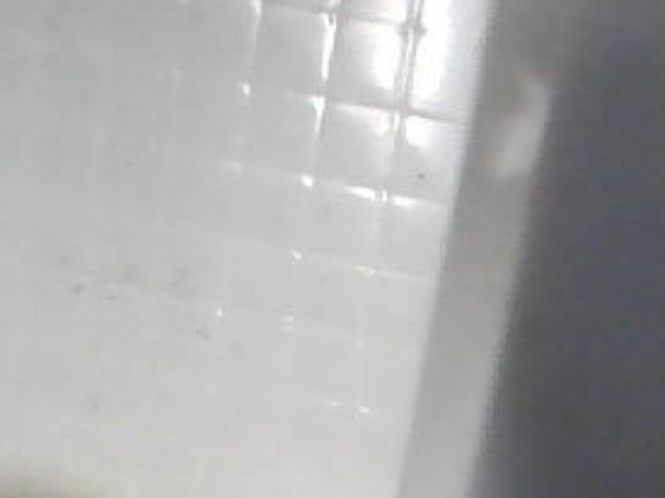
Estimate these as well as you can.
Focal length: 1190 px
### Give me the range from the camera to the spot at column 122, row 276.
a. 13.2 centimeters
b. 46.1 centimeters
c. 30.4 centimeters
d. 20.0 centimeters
c

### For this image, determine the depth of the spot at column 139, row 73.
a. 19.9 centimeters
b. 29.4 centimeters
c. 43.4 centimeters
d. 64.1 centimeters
b

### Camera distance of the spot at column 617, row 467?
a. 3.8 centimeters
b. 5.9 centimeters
b

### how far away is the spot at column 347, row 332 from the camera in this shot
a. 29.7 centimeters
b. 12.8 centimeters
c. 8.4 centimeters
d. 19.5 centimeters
a

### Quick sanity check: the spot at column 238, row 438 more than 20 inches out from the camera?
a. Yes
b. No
b

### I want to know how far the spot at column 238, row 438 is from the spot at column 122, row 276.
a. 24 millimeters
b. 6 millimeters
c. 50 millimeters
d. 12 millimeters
c

